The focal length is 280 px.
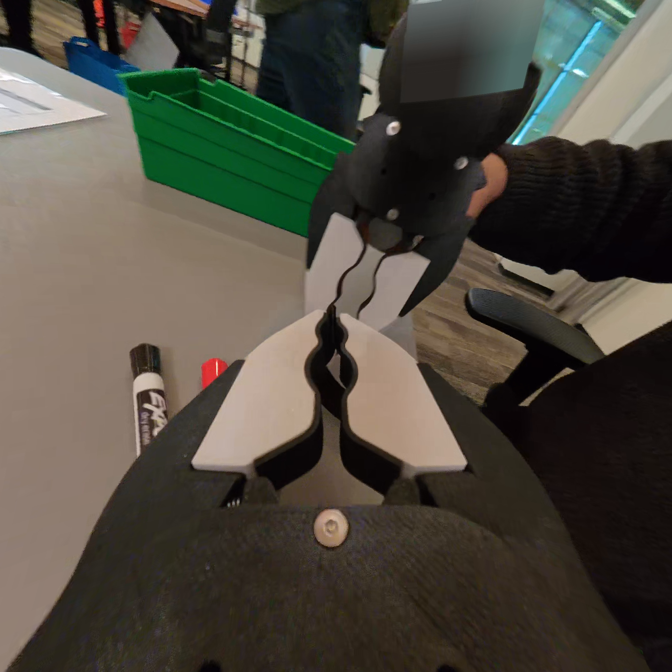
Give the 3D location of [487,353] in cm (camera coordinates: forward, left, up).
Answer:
(177.1, -95.3, -11.1)

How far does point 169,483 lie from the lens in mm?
60

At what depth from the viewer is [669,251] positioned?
256mm

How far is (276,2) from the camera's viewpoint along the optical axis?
80.2 centimetres

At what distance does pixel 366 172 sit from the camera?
0.16 metres

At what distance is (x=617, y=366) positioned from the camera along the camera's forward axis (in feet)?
0.86

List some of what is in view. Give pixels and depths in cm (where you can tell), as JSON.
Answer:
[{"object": "office chair", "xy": [527, 327], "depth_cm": 38.2}, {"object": "grey table", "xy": [91, 291], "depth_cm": 23.1}, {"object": "green bin", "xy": [225, 160], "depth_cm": 34.6}, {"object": "white sheet", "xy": [36, 105], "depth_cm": 39.0}, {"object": "red cap", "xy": [213, 369]}]

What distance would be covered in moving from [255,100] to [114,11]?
299.1cm

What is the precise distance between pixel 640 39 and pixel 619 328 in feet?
7.92

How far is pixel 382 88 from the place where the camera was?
0.273 feet

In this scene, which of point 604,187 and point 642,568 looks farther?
point 604,187

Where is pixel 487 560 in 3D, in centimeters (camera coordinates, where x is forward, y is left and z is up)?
(4.6, -2.5, -3.7)

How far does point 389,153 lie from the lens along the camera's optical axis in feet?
0.51

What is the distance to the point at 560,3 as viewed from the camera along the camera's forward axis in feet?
13.41

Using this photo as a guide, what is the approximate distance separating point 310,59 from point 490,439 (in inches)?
46.55

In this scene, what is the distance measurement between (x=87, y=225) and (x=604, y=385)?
518 mm

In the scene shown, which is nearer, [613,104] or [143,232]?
[143,232]

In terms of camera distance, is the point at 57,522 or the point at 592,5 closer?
the point at 57,522
